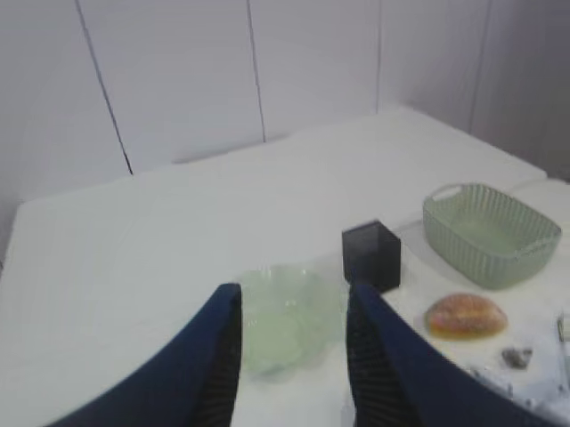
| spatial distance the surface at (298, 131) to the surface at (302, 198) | 38.4 centimetres |
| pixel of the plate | (286, 318) |
